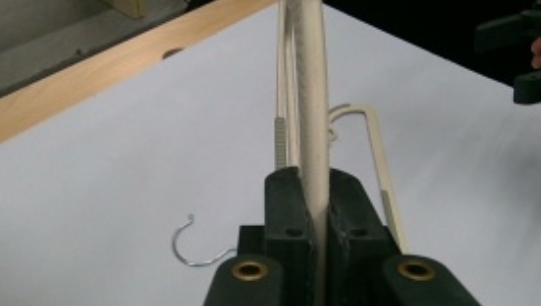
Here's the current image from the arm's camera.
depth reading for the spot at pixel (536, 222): 41.8 centimetres
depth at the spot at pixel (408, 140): 48.8 centimetres
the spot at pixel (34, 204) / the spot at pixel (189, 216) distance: 14.2 centimetres
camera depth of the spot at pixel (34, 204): 38.3 centimetres
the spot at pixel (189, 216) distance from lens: 38.9 centimetres
